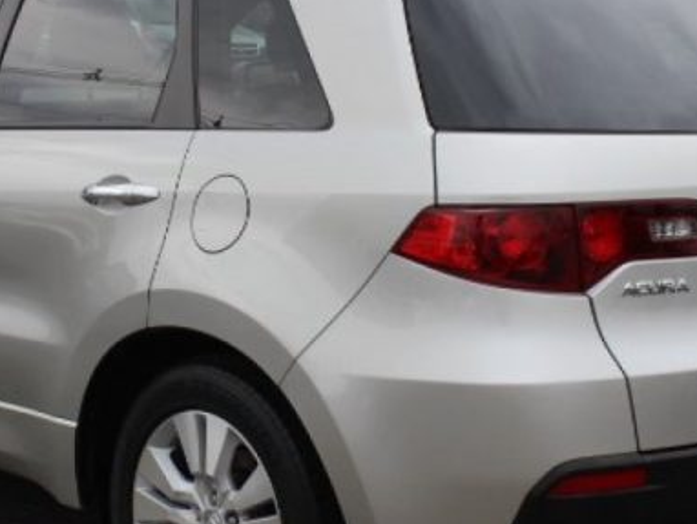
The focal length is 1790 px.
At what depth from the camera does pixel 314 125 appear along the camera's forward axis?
12.9 ft

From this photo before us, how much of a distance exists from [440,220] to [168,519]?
3.48ft

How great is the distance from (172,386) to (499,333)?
2.93ft

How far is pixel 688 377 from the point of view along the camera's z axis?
3663 mm

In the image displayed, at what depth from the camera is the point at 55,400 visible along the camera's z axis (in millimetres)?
4408

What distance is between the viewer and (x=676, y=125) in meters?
3.86

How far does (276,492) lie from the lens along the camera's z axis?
12.8ft

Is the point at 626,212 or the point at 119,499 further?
the point at 119,499

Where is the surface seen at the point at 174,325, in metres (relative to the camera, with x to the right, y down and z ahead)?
(-0.40, 0.14, 4.05)

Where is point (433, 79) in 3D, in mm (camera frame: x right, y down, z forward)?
(178, -385, 3798)

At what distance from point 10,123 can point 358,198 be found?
4.22 feet

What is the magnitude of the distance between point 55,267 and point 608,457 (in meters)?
1.51

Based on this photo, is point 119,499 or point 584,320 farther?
point 119,499

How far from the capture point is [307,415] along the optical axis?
378cm

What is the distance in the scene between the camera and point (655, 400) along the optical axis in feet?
11.9

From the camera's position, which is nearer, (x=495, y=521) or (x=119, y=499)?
(x=495, y=521)

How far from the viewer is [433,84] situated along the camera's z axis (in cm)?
379

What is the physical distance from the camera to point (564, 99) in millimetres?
3792

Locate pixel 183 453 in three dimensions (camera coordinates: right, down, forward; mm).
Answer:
(-386, 449, 4178)

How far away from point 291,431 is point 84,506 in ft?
2.76

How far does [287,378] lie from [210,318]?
26 cm
